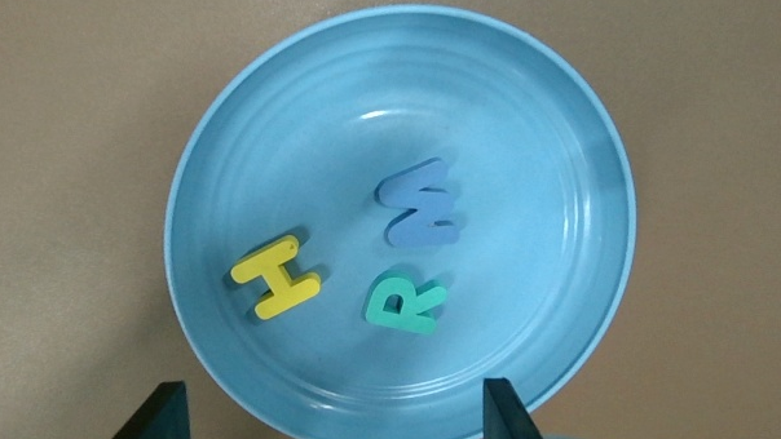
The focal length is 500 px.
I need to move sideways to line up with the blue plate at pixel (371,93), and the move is 12 mm to the right.
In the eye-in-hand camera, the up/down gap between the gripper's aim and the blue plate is 100 mm up.
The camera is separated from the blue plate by 207 mm.
